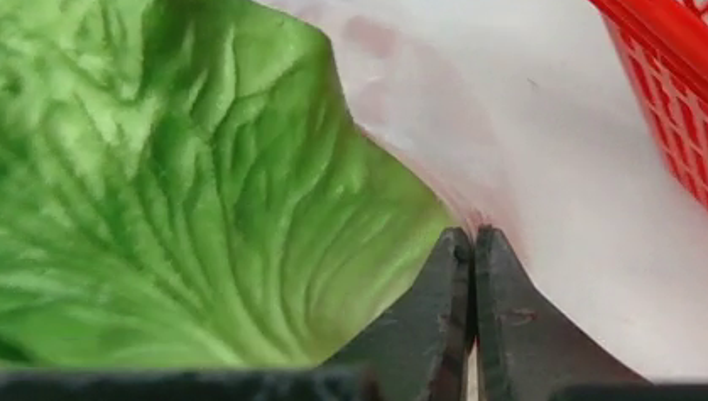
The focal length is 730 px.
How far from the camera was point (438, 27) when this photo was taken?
1.769 ft

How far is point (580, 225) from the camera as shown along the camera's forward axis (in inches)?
17.31

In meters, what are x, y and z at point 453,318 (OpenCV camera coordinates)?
(0.013, 0.016, 0.096)

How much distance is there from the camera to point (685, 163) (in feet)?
1.18

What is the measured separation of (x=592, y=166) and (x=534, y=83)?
3.03 inches

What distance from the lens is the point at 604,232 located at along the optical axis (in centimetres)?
43.2

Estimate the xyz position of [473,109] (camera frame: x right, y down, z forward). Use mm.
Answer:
(84, -65, 502)

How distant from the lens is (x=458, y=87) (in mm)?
512

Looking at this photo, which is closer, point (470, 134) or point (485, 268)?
point (485, 268)

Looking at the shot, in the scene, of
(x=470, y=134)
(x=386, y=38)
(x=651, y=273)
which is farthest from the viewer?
(x=386, y=38)

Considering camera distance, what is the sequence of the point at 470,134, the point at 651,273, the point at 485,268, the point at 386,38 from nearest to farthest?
the point at 485,268, the point at 651,273, the point at 470,134, the point at 386,38

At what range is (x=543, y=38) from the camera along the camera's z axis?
49.9 cm

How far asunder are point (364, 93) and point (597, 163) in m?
0.18

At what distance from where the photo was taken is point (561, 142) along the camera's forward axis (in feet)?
1.52

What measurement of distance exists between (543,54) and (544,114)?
4.8cm

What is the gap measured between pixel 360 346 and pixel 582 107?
416 mm

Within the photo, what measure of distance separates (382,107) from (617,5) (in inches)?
12.44

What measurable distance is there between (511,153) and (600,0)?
252 millimetres

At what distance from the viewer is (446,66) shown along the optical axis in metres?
0.52

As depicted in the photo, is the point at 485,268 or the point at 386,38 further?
the point at 386,38

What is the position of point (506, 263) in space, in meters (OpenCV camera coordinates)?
(0.025, 0.010, 0.116)

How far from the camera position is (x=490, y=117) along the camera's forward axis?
493mm
